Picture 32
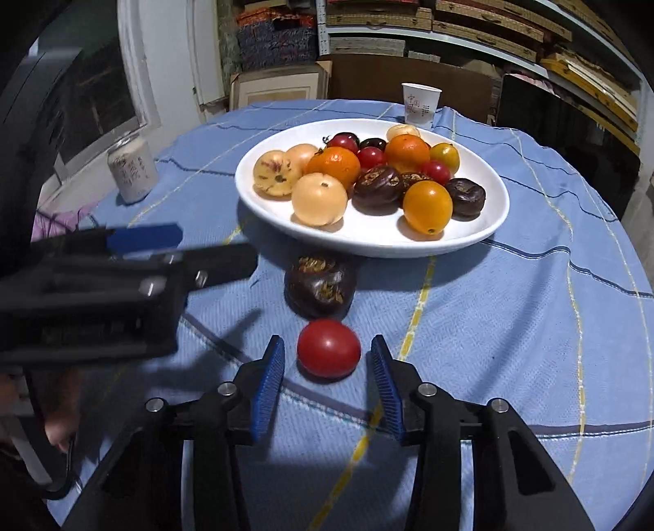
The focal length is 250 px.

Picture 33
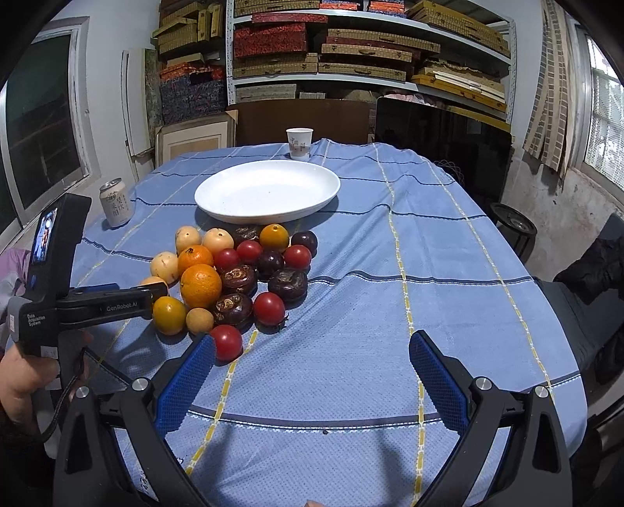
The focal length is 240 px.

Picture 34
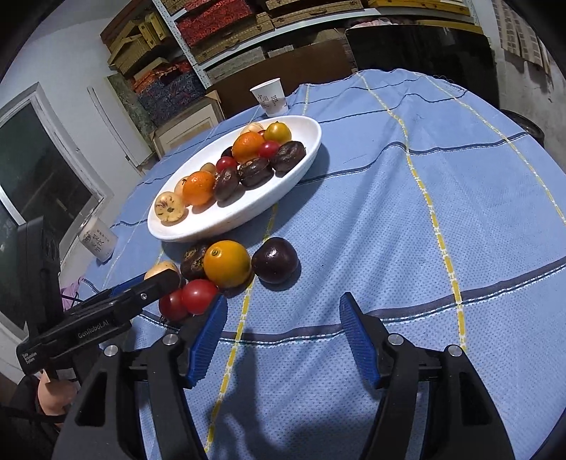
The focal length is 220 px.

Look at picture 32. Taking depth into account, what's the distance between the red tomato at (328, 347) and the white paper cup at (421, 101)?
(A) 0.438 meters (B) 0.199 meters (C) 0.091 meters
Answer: A
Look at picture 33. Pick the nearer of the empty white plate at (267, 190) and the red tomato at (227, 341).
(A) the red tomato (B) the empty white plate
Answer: A
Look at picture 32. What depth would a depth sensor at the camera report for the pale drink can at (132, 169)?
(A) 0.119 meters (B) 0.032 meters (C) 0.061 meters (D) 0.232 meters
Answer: D
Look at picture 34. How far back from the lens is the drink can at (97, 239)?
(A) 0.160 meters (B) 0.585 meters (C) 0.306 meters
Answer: C
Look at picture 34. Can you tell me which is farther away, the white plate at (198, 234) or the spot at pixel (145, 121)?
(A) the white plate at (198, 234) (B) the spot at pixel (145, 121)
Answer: B
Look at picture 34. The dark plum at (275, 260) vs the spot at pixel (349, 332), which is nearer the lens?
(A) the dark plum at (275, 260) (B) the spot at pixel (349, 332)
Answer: B
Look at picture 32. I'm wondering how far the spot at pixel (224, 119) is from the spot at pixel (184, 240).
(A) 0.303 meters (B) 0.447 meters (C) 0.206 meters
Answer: B
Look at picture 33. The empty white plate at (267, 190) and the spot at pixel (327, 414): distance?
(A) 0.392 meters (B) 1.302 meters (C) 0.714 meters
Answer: A
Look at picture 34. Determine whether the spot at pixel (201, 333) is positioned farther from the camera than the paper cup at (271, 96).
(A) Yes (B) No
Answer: B
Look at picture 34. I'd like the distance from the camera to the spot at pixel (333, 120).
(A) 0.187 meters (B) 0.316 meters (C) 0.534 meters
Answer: B
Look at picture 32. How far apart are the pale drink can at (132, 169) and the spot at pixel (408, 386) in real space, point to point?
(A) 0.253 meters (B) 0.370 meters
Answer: B
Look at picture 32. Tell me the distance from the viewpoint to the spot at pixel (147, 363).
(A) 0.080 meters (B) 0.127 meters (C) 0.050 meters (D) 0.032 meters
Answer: B
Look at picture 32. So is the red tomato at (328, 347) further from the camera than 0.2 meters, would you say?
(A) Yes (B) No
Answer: B
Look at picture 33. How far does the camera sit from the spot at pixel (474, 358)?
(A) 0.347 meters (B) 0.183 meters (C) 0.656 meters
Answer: B
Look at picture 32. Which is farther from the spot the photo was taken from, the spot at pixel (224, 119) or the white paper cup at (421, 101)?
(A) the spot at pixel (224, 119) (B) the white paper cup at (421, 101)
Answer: A
